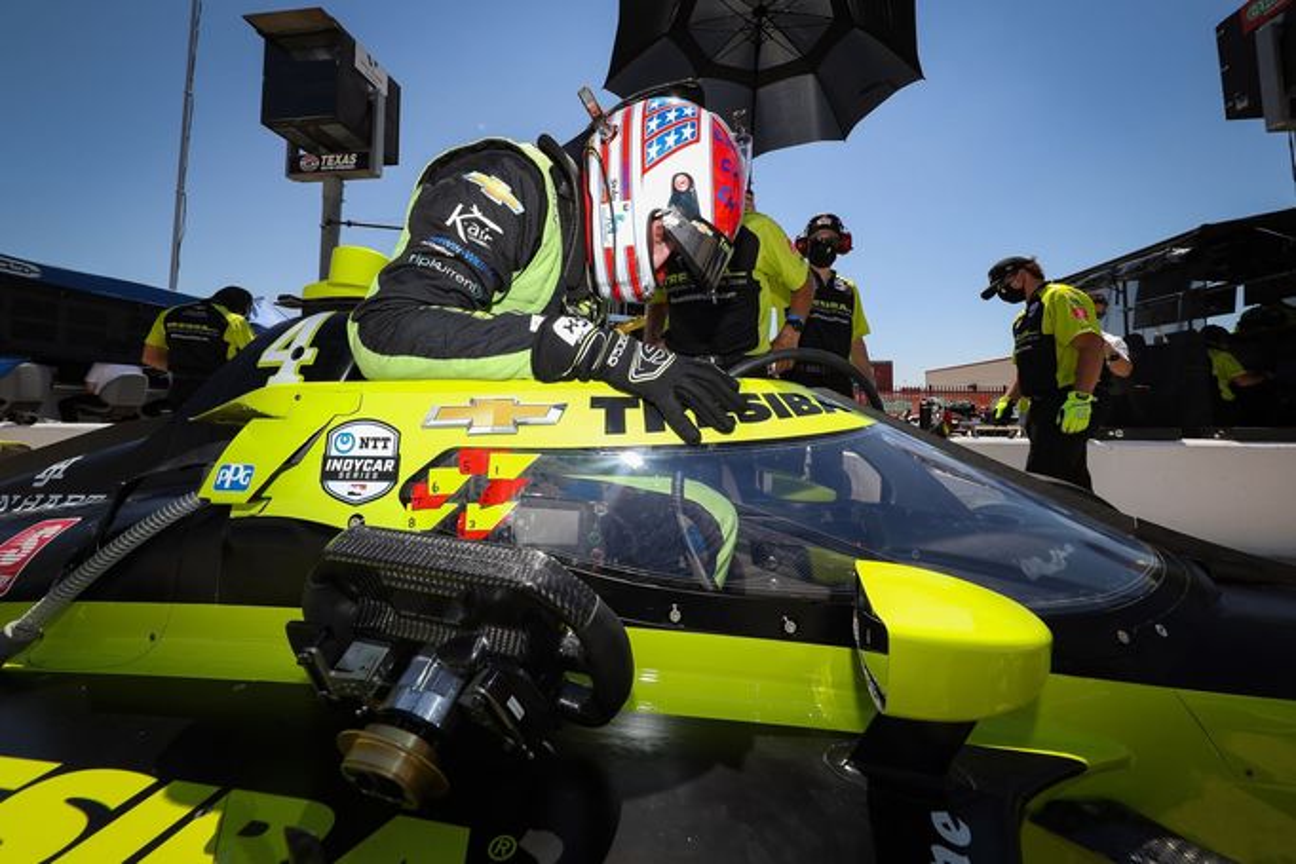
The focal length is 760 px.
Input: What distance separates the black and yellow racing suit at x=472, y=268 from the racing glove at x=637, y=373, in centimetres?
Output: 31.2 centimetres.
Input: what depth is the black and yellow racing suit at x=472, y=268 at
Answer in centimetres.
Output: 103.1 centimetres.
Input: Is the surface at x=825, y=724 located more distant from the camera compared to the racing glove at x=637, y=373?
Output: No.
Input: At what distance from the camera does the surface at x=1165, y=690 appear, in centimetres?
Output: 69.8 centimetres.
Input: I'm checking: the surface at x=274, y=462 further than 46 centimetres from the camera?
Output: Yes.
